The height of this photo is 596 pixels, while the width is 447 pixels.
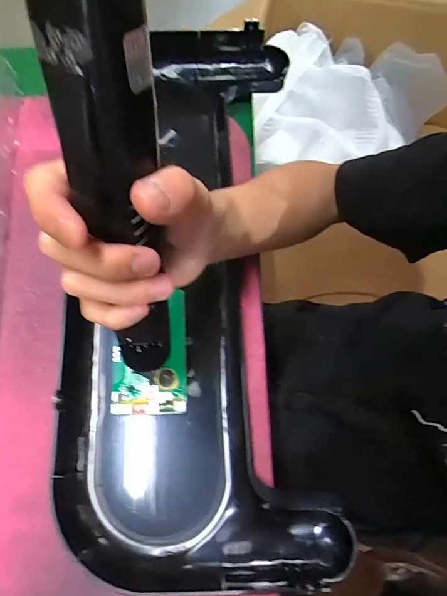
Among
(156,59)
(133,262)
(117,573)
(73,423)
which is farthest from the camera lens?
(156,59)

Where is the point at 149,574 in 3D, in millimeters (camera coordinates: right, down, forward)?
(-50, 188, 245)

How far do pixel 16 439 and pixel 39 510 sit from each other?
0.059 metres

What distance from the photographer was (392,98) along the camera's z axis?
0.984 m

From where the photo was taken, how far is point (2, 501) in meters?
0.278

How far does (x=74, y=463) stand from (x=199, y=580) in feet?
0.406

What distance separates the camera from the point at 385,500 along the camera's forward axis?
17.87 inches

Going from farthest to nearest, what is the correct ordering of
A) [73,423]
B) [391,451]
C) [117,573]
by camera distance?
[391,451]
[73,423]
[117,573]

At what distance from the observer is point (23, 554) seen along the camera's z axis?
0.268 metres

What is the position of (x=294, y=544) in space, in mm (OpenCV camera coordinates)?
(51, 179, 271)

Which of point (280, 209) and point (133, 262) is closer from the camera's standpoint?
point (133, 262)

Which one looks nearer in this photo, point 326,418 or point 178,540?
point 178,540

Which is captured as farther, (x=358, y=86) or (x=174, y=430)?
(x=358, y=86)

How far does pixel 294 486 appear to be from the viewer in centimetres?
47.6

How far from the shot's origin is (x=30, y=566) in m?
0.266

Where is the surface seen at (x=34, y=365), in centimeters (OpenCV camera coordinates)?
(-16.4, 5.8, 31.7)

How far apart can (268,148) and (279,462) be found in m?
0.506

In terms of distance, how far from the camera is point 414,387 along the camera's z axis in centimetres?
46.6

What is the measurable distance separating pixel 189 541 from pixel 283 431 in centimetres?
23.5

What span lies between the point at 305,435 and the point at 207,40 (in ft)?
1.508

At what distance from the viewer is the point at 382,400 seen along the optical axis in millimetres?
471

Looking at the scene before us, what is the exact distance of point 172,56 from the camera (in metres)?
0.415

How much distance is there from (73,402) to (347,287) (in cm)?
60.3
